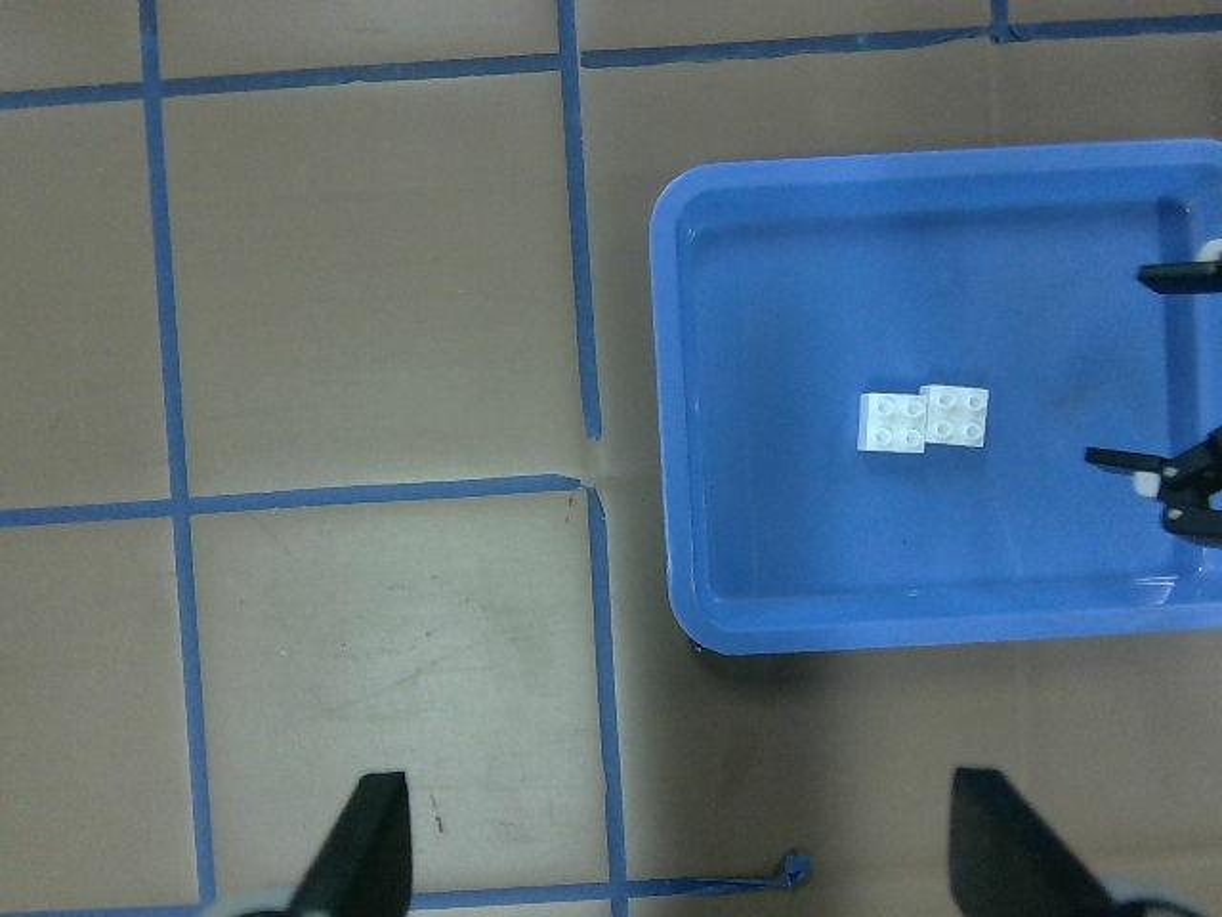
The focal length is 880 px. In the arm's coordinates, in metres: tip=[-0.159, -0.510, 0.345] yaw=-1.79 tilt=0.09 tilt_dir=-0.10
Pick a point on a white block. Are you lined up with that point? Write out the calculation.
White block: at (888, 421)
Where the gripper would land: (644, 548)
Offset right in the picture ≈ 0.135 m
Offset up in the picture ≈ 0.073 m
Picture right, in the arm's axes = (cos(yaw), sin(yaw)) = (cos(-1.79), sin(-1.79)) = (-0.217, -0.976)
Picture up, in the arm's axes = (-sin(yaw), cos(yaw)) = (0.976, -0.217)
Move = offset right × picture right + offset up × picture up = 0.135 × (-0.217, -0.976) + 0.073 × (0.976, -0.217) = (0.042, -0.148) m
New position = tip + move = (-0.159, -0.510) + (0.042, -0.148) = (-0.117, -0.658) m
Length of the move = √(0.042² + (-0.148)²) = 0.154 m
Lined up (within 0.02 m)? 0.154 ≥ 0.02, so no
